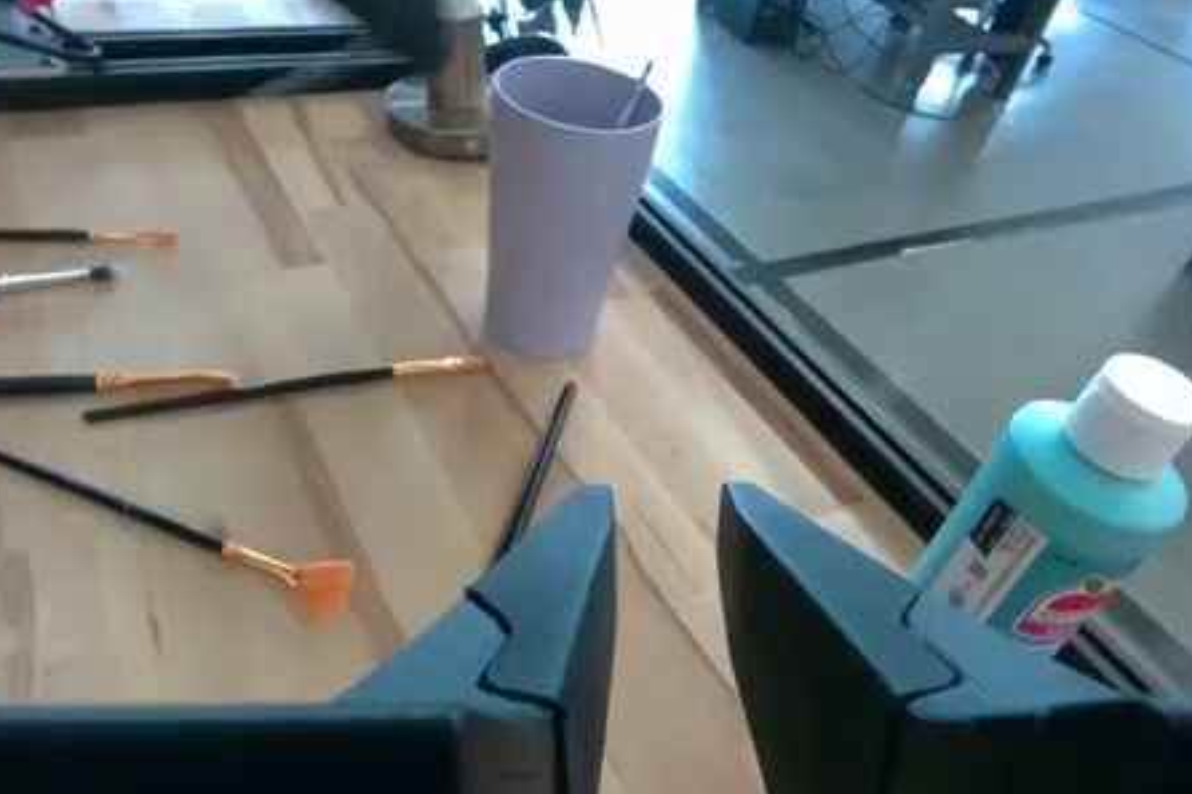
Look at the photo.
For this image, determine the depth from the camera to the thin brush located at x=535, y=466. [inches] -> 15.0 inches.
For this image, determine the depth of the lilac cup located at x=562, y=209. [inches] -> 15.0 inches.
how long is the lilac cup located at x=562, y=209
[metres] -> 0.145 metres.
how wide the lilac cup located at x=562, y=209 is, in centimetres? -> 6.7 centimetres.
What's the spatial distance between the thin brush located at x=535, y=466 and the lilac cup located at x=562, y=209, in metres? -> 0.113 metres.
